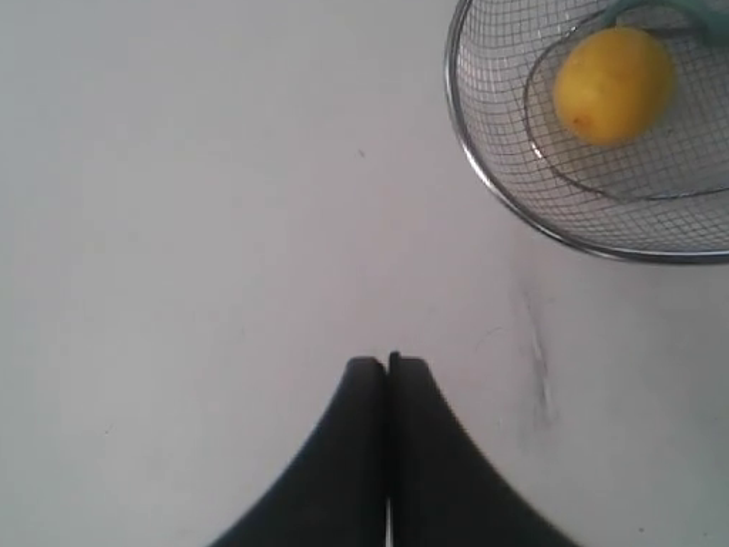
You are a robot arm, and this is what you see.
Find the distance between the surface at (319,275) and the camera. 40.7 centimeters
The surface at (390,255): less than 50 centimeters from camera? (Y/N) Y
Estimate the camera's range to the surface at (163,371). 40.0 centimeters
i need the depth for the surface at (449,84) 35.0 centimeters
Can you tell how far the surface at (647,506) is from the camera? 37.9 centimeters
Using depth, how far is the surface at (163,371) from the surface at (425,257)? 16.1 centimeters
